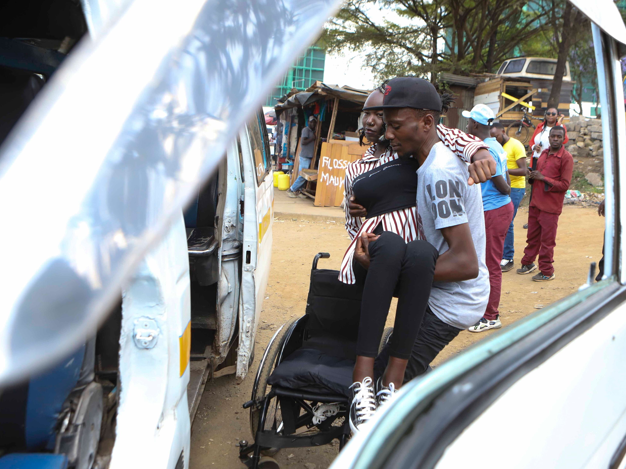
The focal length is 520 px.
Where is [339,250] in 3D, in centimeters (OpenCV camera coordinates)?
(39, 23, 756)

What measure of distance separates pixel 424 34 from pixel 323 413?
17.4 metres

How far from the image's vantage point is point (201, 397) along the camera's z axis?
326 cm

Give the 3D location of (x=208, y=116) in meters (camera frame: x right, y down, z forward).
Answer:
(-0.11, -0.12, 0.55)

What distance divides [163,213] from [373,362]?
1.56 meters

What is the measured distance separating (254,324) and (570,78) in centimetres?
1071

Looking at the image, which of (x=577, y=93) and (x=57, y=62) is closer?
(x=57, y=62)

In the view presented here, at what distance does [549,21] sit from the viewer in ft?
21.9

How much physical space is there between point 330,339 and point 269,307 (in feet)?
8.60

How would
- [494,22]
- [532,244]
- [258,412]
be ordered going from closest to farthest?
[258,412] < [532,244] < [494,22]

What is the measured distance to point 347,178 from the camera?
2.54 meters

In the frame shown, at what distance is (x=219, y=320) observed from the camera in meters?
2.96

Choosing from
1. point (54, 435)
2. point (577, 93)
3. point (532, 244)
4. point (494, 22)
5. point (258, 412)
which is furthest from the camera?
point (494, 22)

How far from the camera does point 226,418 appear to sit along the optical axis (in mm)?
3170

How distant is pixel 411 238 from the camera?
7.18 ft

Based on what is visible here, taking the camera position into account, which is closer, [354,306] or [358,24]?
[354,306]

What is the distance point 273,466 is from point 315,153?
37.7 ft

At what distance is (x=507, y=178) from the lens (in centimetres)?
479

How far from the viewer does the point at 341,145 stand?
10.7 metres

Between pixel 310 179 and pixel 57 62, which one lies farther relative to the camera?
pixel 310 179

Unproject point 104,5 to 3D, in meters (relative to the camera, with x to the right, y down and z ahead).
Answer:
(-0.41, -0.45, 1.04)

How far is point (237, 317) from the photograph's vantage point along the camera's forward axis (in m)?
3.03

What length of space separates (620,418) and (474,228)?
2.94ft
